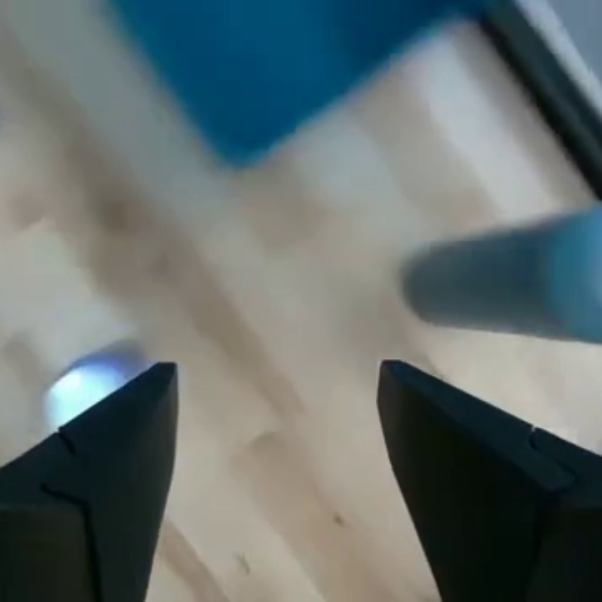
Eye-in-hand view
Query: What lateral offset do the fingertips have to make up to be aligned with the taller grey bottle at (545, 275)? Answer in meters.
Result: right: 0.096 m
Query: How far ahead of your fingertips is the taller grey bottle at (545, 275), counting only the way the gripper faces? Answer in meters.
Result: 0.084 m
